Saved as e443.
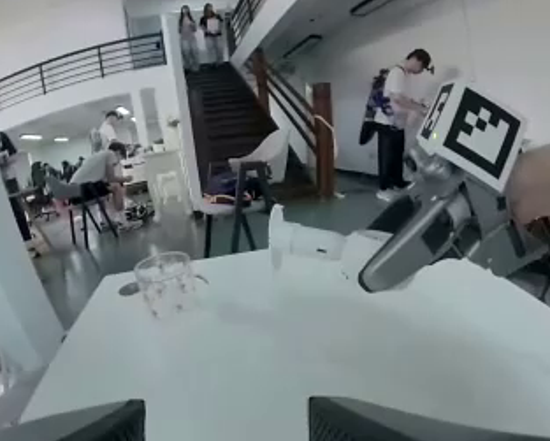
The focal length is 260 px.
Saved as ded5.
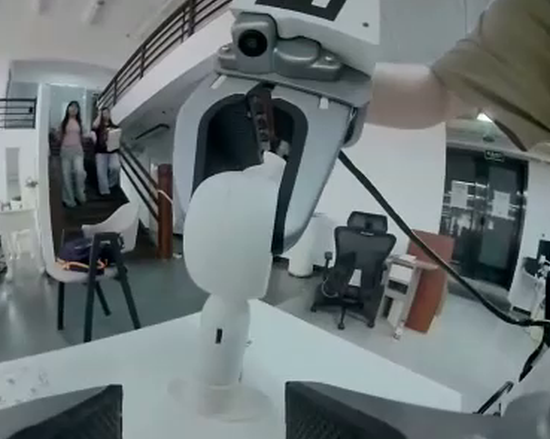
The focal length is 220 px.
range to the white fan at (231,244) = 0.1m
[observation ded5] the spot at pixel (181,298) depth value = 1.6m
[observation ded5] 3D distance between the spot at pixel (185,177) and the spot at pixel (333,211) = 2.9m
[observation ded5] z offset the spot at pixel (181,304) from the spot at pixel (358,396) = 1.5m
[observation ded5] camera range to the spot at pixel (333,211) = 2.9m
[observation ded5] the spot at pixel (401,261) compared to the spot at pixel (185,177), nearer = the spot at pixel (185,177)
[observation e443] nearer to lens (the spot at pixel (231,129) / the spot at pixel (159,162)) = the spot at pixel (159,162)
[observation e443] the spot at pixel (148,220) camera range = 2.9m
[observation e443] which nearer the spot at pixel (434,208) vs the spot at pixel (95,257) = the spot at pixel (434,208)
